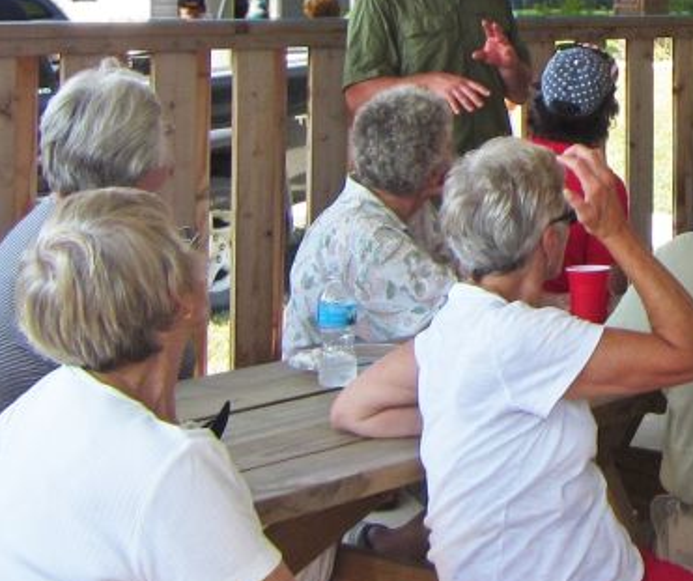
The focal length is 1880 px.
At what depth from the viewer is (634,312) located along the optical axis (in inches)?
125

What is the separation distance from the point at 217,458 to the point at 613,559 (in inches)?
33.1

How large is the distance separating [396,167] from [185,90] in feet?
3.86

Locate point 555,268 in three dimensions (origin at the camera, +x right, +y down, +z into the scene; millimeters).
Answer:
(325, -35, 2906)

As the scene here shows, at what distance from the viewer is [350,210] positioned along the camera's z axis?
3.76 metres

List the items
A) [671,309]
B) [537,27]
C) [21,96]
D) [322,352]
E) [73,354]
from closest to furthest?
[73,354]
[671,309]
[322,352]
[21,96]
[537,27]

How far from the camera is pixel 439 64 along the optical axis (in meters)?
5.28

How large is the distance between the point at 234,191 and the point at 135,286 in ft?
8.95

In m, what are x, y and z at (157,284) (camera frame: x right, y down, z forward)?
(-0.23, -0.01, 2.30)

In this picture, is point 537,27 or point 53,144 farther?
point 537,27

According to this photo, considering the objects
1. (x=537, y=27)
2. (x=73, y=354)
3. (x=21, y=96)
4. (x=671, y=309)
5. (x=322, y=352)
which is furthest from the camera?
(x=537, y=27)

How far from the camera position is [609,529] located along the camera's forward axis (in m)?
2.81

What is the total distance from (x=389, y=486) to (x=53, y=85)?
497 cm

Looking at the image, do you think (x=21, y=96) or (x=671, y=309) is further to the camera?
(x=21, y=96)

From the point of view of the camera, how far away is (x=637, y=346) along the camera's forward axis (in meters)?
2.76

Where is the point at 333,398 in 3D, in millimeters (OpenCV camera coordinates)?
(-24, 199, 3452)

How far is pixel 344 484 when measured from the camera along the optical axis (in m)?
2.85

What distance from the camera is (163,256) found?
231 centimetres

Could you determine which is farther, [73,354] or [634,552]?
[634,552]

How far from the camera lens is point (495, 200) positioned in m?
2.84

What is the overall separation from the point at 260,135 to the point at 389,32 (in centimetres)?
49

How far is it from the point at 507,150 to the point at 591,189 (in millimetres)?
152

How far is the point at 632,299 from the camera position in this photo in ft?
10.4
